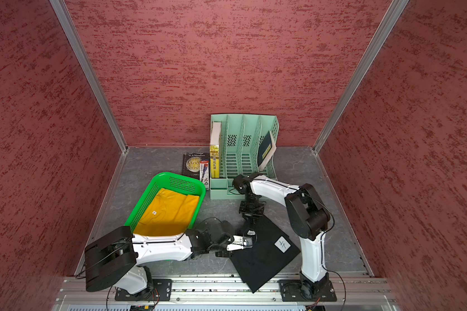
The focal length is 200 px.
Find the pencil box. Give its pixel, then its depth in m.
(204, 165), 1.093 m
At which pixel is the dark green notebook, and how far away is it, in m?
(267, 147), 1.027 m
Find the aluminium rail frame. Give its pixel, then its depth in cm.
(217, 305), 74.5 cm
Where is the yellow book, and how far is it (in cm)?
(214, 144), 86.4 cm
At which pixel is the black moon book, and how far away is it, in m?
(191, 160), 1.140 m
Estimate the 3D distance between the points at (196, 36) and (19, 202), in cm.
82.1
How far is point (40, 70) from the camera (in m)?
0.661
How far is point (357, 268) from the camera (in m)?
0.813
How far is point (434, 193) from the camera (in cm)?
61.2
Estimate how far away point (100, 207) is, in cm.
102.5
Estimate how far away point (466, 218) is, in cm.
53.6
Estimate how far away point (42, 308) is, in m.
0.677
